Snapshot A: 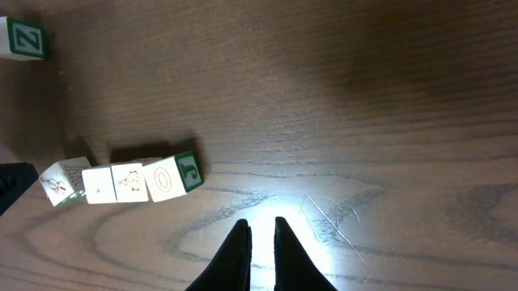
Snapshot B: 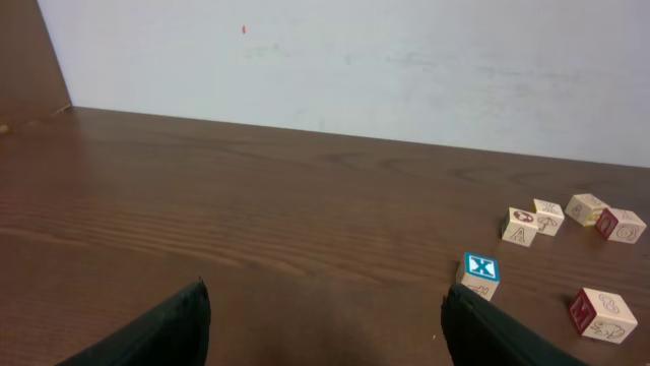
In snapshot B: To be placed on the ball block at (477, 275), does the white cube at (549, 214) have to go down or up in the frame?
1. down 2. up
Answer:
1
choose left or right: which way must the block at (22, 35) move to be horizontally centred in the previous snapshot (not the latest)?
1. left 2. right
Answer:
2
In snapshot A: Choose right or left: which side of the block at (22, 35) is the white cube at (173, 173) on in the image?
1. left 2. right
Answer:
2
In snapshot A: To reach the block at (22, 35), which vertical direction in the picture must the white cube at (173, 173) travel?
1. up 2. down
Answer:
1
